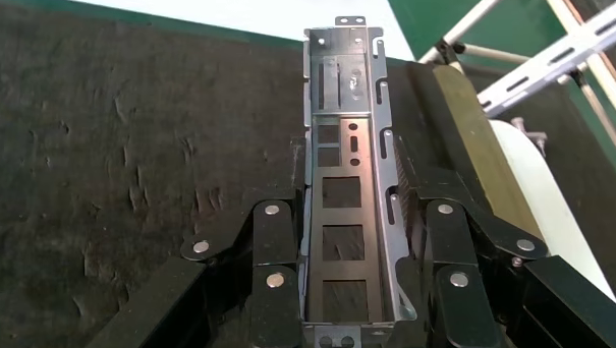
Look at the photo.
Input: Which sits closer to the camera, the brass side strip seen at 466,119 or the spot at 188,335, in this frame? Tell me briefly.
Output: The spot at 188,335 is the nearer one.
Input: the depth at the spot at 441,190? Tell me briefly.
Output: 128mm.
Input: Less than 70mm between the lens and the spot at 110,315? (Y/N)
Output: N
Input: Camera-wise, the spot at 268,115 or the spot at 276,195, which is closer? Tell me briefly.
Output: Going with the spot at 276,195.
Input: Work out how far the spot at 446,337 is from the camera's viewpoint. Tell me briefly.
Output: It's roughly 81mm from the lens.
Input: Estimate how far from the lens the spot at 82,32 is. Tell me briefly.
Output: Somewhere near 203mm.
